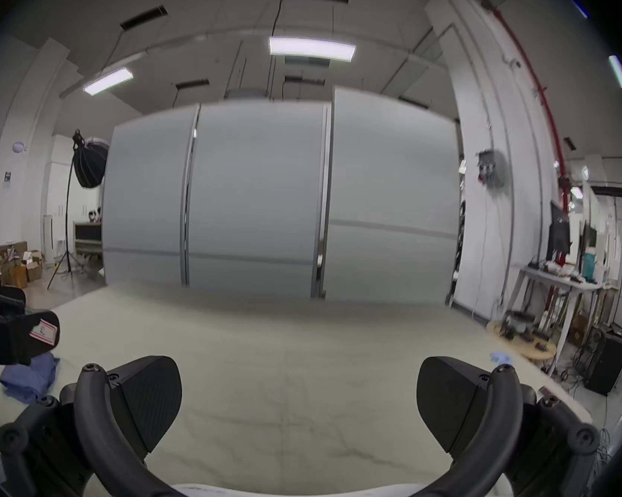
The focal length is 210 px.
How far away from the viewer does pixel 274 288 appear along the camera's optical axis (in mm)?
1488

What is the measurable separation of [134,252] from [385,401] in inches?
75.54

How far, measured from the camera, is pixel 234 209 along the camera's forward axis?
140.6 centimetres

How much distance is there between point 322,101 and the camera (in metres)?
6.474

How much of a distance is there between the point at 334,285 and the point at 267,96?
166.18 inches

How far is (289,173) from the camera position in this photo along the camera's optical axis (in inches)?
55.82

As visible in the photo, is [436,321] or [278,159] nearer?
[436,321]

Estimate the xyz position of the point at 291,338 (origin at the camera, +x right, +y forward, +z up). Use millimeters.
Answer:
(-66, 677, -307)

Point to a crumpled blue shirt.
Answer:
(33, 375)

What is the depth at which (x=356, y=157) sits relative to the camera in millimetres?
1427

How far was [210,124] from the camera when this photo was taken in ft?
4.337

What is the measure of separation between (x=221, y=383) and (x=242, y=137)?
150.4 centimetres

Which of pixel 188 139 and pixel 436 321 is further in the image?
pixel 188 139

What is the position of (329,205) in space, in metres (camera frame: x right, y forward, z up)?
(0.131, 1.441, 0.293)

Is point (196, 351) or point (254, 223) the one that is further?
point (254, 223)

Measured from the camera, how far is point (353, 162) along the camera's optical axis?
142.8cm

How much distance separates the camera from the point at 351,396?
42.2 centimetres

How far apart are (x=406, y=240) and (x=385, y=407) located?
4.398 feet
